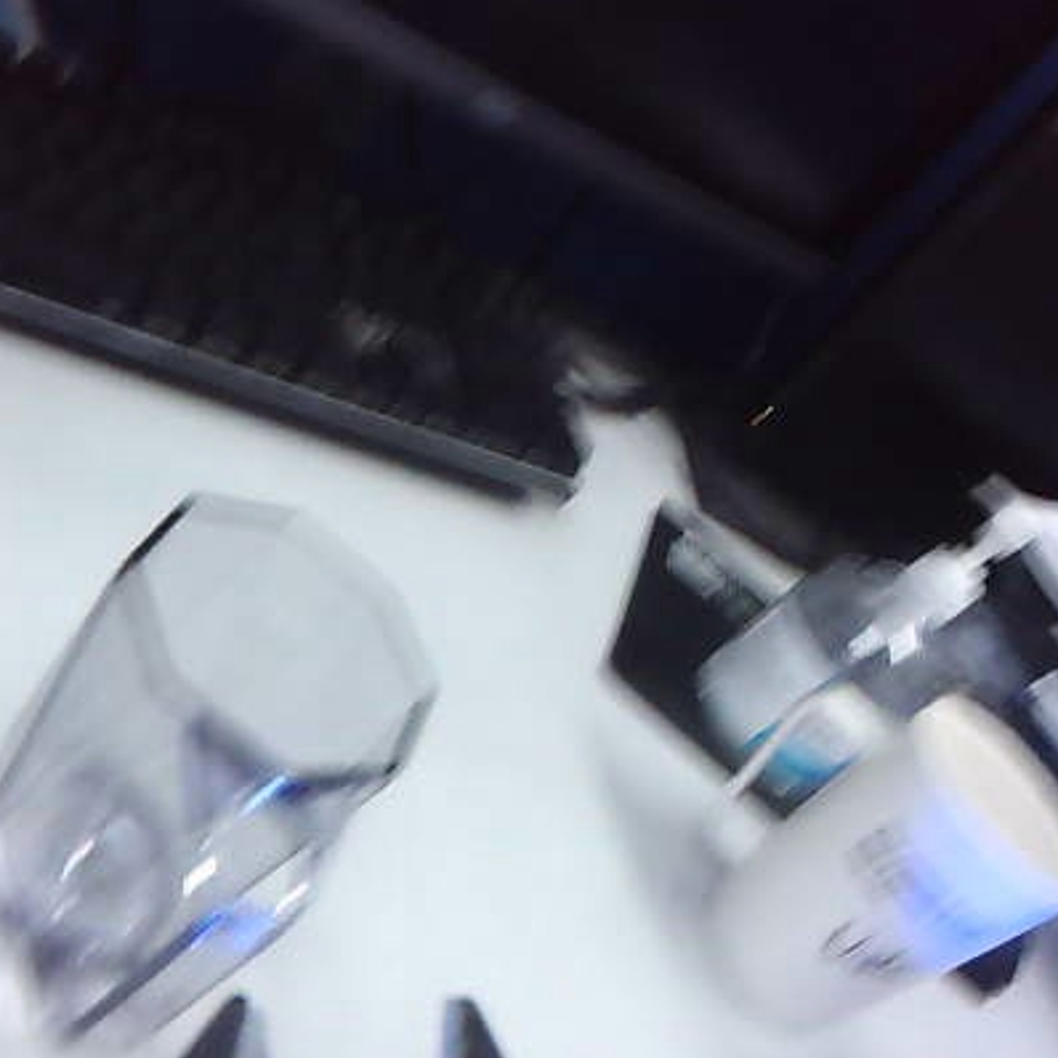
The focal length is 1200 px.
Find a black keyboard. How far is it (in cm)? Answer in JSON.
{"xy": [112, 219], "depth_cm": 47.7}
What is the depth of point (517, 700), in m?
0.51
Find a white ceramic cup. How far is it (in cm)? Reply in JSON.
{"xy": [945, 844], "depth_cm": 41.6}
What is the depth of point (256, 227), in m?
0.54
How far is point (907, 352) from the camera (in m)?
0.78
